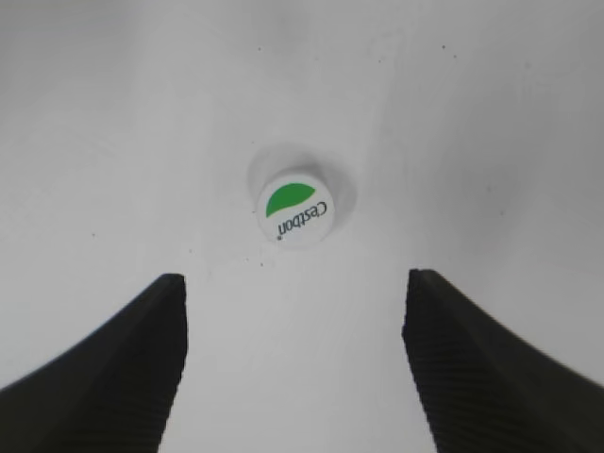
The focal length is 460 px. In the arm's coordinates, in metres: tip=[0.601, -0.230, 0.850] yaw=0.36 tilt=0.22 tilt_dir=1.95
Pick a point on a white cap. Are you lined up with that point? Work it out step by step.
White cap: at (296, 209)
Going straight down, the gripper lands at: (297, 246)
Gap right in the image ~ 0.000 m
Gap up in the image ~ 0.014 m
Image right, in the arm's axes = (cos(yaw), sin(yaw)) = (cos(0.36), sin(0.36)) = (0.936, 0.352)
Image up, in the arm's axes = (-sin(yaw), cos(yaw)) = (-0.352, 0.936)
Move = gap right * image right + gap up * image up = 0.000 * (0.936, 0.352) + 0.014 * (-0.352, 0.936) = (-0.005, 0.013) m
Target = tip + move = (0.601, -0.230) + (-0.005, 0.013) = (0.596, -0.217) m
Length of the move = sqrt((-0.005)**2 + 0.013**2) = 0.014 m
Lined up (within 0.02 m)? 0.014 < 0.02, so yes
